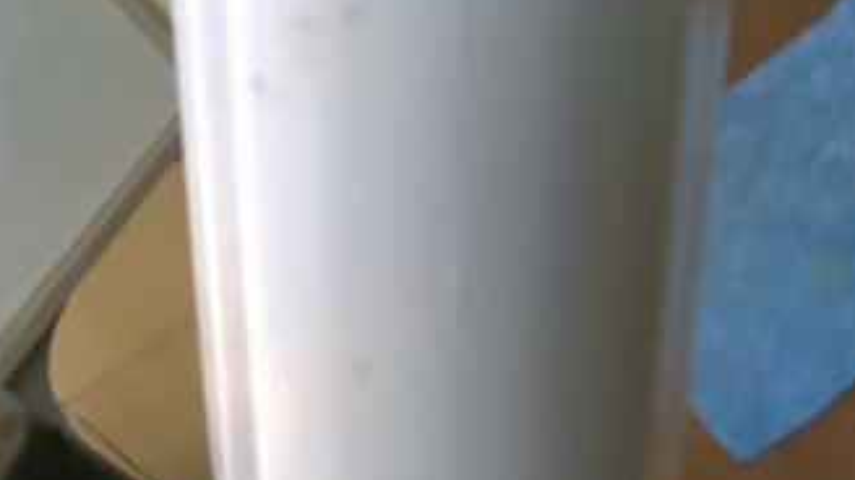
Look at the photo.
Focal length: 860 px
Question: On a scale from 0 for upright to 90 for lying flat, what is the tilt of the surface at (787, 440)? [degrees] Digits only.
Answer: 90

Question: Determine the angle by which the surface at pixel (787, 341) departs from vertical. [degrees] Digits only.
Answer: 89

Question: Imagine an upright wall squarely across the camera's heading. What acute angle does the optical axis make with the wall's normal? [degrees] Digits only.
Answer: 26

